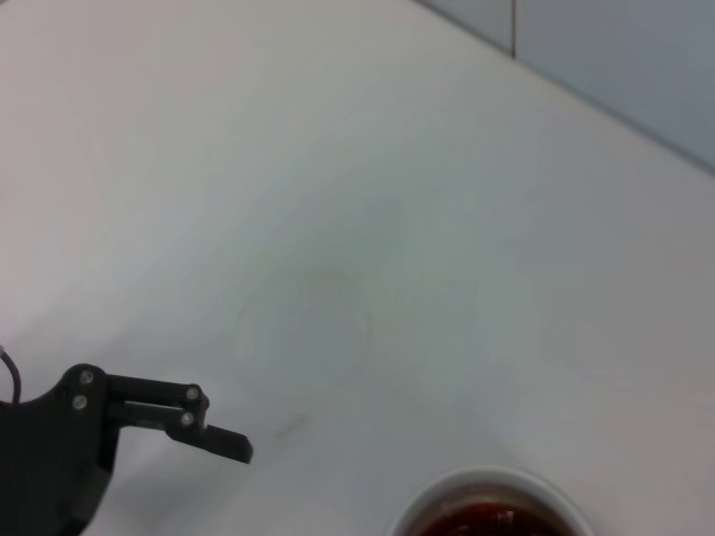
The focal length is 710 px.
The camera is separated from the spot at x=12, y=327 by 447 millimetres.
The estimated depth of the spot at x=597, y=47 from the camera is 416 millimetres.
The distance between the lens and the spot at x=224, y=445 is 286 millimetres.
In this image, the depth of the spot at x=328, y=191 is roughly 459 millimetres.
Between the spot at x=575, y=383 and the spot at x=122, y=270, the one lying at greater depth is the spot at x=122, y=270.
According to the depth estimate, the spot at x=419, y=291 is 409 millimetres from the camera.
